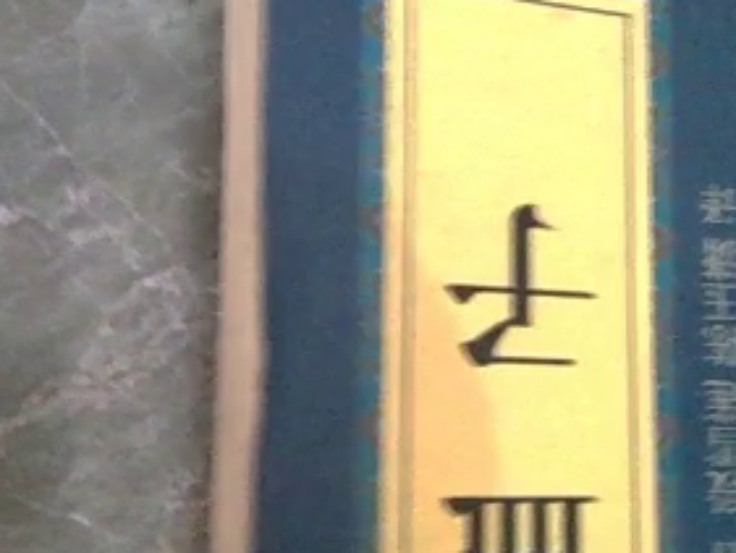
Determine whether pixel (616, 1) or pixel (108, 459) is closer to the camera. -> pixel (108, 459)
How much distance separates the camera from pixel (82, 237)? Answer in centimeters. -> 9.8
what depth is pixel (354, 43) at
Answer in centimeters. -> 11.2
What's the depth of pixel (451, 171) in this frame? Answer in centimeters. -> 11.2
